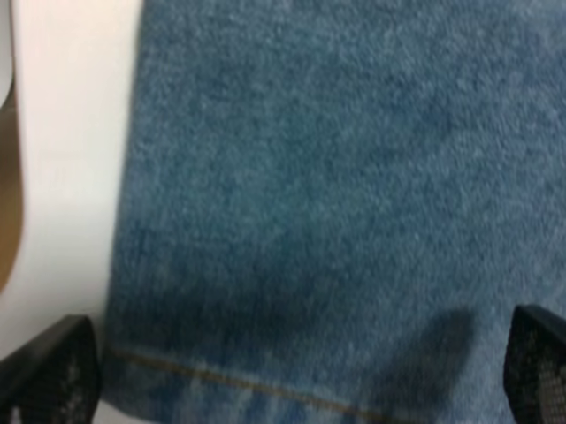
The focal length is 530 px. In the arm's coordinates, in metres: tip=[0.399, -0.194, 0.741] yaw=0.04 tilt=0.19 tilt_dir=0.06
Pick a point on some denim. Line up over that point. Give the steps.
Denim: at (336, 177)
Spot straight below the gripper: (291, 322)
Offset right in the image ≈ 0.010 m
Offset up in the image ≈ 0.037 m
Image right, in the arm's axes = (cos(yaw), sin(yaw)) = (cos(0.04), sin(0.04)) = (0.999, 0.040)
Image up, in the arm's axes = (-sin(yaw), cos(yaw)) = (-0.040, 0.999)
Move = offset right · image right + offset up · image up = 0.010 · (0.999, 0.040) + 0.037 · (-0.040, 0.999) = (0.009, 0.037) m
New position = tip + move = (0.399, -0.194) + (0.009, 0.037) = (0.408, -0.157) m
Distance to move = √(0.009² + 0.037²) = 0.038 m
Lined up already (within 0.02 m)? 0.038 ≥ 0.02, so no
